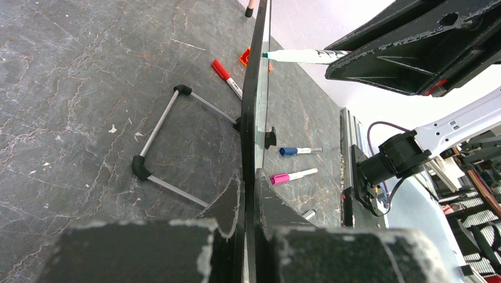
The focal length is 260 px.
**By how much should the gripper move forward to bring its tips level with the red marker at (227, 76)?**
It's 28.1 centimeters.

**gripper has to go left to reach the red marker at (227, 76)?**
yes

